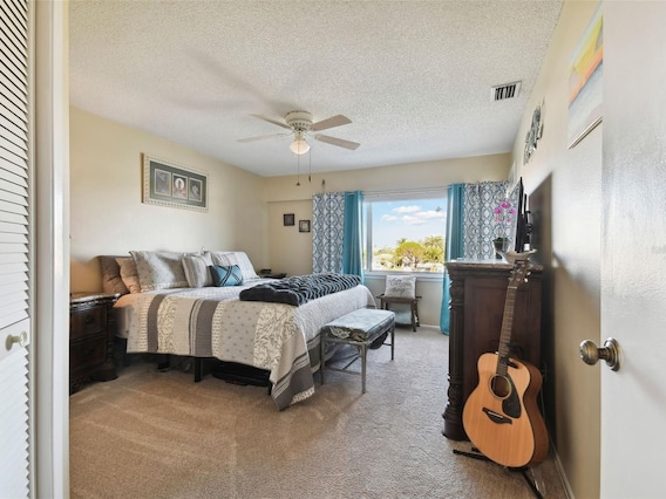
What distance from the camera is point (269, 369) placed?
2.49m

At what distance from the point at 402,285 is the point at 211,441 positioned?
11.2 ft

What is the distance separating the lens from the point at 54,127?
1061mm

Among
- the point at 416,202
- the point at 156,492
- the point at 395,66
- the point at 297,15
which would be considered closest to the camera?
the point at 156,492

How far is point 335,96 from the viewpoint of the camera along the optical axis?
2.74 metres

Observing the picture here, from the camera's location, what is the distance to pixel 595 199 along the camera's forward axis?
132 centimetres

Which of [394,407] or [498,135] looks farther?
[498,135]

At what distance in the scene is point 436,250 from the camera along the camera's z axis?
4993 millimetres

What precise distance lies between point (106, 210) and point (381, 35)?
298cm

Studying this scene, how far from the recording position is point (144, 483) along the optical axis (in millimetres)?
1558

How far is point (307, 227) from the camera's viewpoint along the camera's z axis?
5641mm

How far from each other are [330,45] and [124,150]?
2564 millimetres

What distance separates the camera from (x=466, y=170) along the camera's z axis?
4671 mm

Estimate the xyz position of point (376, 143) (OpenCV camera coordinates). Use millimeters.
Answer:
(523, -1290, 3987)

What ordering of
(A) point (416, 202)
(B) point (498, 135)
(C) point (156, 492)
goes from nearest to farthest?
(C) point (156, 492) → (B) point (498, 135) → (A) point (416, 202)

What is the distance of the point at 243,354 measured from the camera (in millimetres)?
2537

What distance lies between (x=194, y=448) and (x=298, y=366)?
0.82 meters

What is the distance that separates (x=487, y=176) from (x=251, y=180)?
362 cm

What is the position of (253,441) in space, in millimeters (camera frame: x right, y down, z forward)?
(-479, 1149, 1933)

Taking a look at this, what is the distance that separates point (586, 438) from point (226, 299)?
7.98 ft

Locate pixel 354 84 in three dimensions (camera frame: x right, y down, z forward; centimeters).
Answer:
(16, -129, 257)

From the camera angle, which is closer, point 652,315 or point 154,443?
point 652,315

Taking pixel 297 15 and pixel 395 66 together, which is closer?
pixel 297 15
